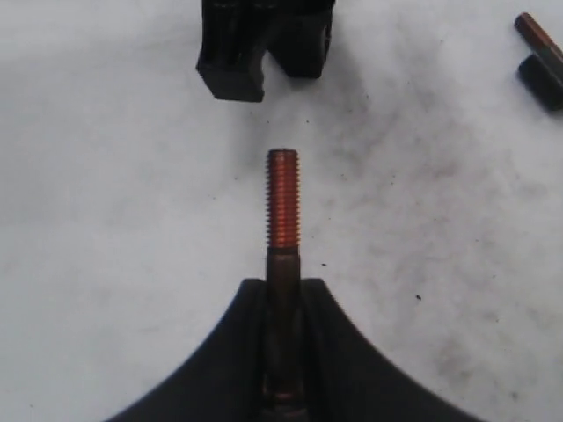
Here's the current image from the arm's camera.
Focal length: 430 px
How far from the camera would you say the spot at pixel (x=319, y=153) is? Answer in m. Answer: 0.237 m.
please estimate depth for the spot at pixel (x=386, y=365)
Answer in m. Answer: 0.076 m.
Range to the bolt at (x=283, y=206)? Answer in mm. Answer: 108 mm.
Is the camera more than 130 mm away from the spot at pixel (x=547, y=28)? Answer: Yep.
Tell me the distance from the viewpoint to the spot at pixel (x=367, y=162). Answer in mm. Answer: 237 mm.
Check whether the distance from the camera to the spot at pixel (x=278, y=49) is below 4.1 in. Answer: Nope.
